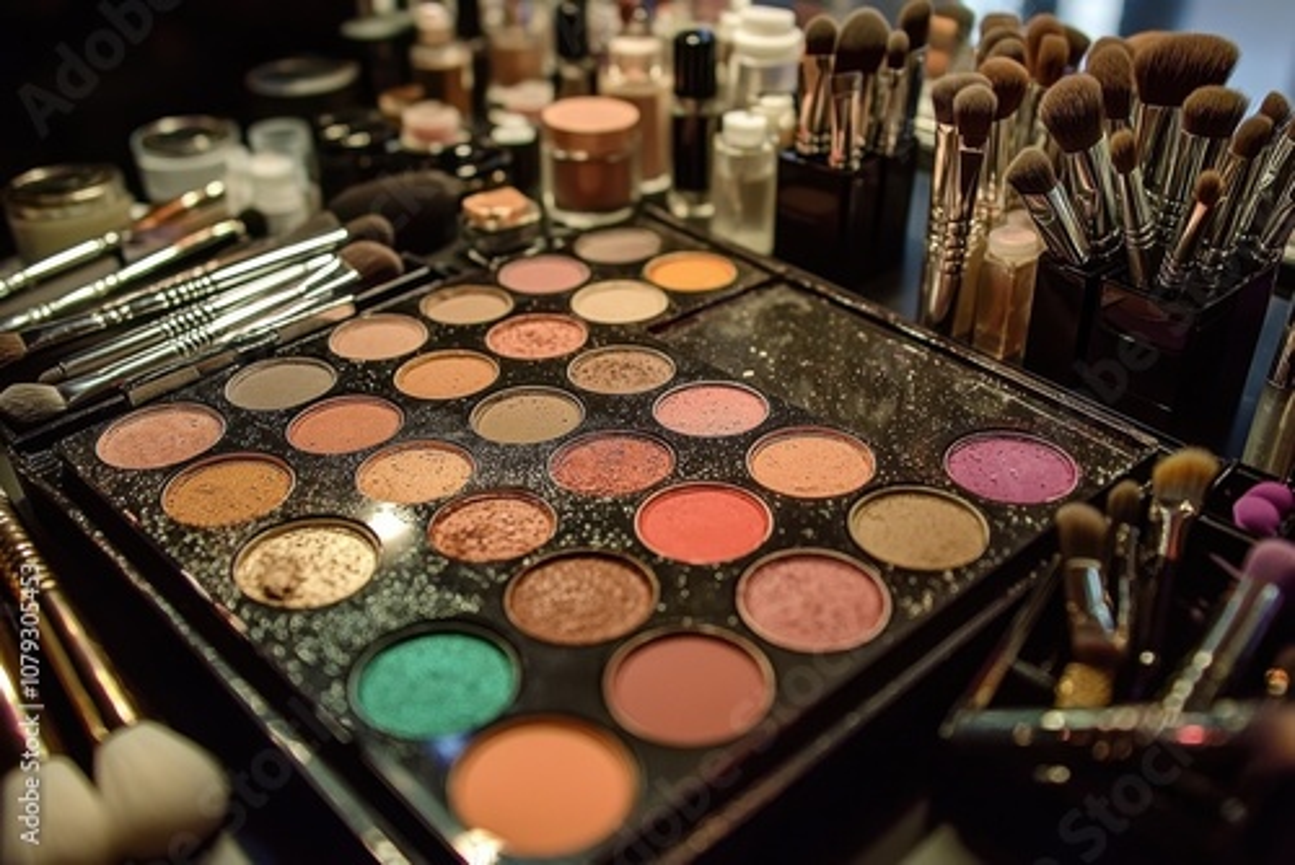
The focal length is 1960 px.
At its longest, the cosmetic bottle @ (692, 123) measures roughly 9 cm.
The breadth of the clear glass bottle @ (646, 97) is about 3 cm.
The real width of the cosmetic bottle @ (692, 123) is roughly 2 cm.
